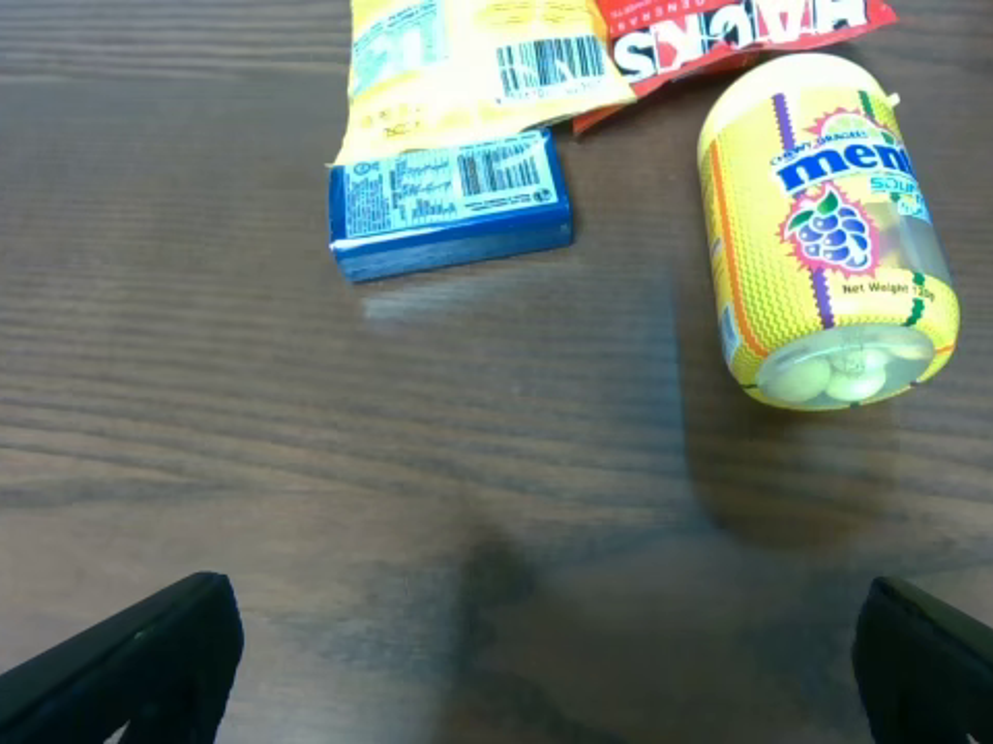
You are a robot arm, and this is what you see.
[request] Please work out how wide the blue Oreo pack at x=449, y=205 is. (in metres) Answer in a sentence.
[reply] The width of the blue Oreo pack at x=449, y=205 is 0.039 metres.
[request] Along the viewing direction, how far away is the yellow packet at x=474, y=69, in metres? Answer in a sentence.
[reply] From the lens, the yellow packet at x=474, y=69 is about 0.235 metres away.
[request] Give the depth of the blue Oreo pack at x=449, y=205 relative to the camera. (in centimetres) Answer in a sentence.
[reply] The blue Oreo pack at x=449, y=205 has a depth from the camera of 21.4 centimetres.
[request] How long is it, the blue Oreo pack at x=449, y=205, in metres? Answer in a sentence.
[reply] The longest measurement of the blue Oreo pack at x=449, y=205 is around 0.076 metres.
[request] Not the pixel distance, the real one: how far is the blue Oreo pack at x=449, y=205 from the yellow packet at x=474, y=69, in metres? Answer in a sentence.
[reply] In the real scene, the blue Oreo pack at x=449, y=205 and the yellow packet at x=474, y=69 are separated by 0.057 metres, point to point.
